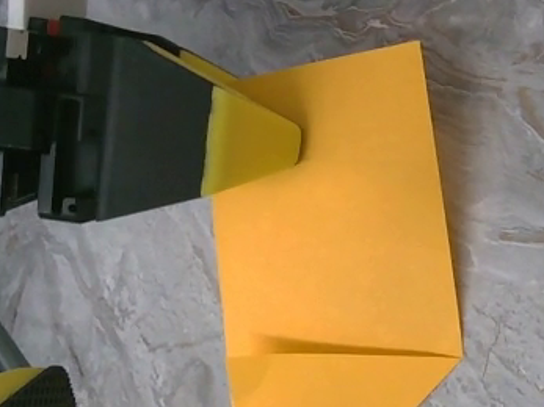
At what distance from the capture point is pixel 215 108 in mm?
191

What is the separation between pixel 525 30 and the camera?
0.200 m

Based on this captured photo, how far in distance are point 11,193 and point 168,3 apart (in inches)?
9.00

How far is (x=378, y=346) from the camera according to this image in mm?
214

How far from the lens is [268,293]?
23.6cm

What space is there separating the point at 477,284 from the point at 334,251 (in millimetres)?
51

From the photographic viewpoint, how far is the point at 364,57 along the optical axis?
0.209 meters

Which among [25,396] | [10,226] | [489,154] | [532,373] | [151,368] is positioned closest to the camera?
[25,396]

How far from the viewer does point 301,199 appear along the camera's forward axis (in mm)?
226

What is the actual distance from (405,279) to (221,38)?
190 millimetres

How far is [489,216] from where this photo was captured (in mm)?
200

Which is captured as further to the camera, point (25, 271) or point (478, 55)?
point (25, 271)

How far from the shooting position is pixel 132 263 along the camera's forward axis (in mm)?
363

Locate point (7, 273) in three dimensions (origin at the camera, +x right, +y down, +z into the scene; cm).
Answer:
(-20.4, 5.3, 49.9)

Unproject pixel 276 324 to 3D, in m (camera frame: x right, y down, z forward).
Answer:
(0.002, 0.045, 0.235)

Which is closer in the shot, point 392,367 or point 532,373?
point 532,373

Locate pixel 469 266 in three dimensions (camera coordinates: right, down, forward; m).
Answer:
(0.067, 0.021, 0.203)

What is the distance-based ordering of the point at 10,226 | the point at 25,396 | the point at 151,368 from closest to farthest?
the point at 25,396, the point at 151,368, the point at 10,226

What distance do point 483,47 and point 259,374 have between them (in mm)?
148

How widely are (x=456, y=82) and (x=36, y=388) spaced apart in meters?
0.178

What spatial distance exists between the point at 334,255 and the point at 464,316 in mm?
50

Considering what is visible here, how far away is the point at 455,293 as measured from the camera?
0.204m

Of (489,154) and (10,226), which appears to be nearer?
(489,154)
